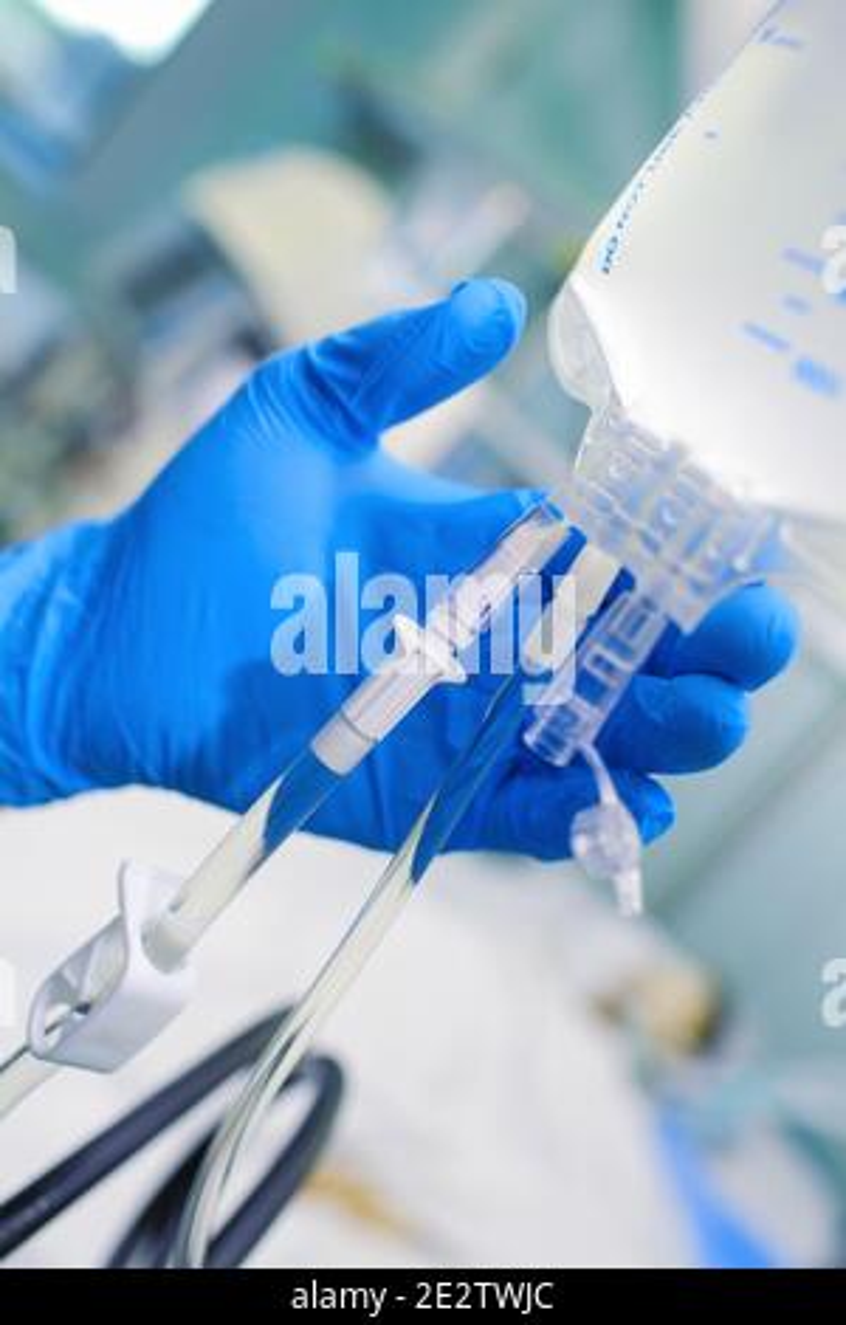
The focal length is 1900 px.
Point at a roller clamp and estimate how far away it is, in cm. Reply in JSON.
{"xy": [111, 985], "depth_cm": 38.6}
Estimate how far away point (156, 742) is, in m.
0.483
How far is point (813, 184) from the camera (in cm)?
35.1
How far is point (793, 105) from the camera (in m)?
0.356
